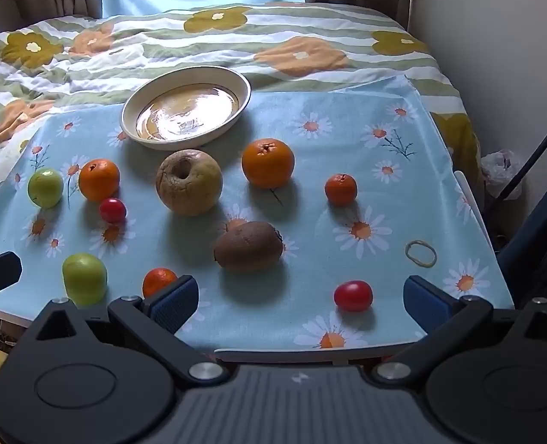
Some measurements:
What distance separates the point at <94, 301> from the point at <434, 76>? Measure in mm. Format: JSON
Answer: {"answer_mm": 946}
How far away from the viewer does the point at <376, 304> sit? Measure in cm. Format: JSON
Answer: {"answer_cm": 28.8}
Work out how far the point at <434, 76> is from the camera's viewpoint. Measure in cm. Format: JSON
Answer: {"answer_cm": 76.5}
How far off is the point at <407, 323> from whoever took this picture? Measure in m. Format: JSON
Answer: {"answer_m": 0.272}
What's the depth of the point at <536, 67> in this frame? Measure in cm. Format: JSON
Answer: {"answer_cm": 55.3}
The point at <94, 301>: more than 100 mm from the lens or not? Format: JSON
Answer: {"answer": true}
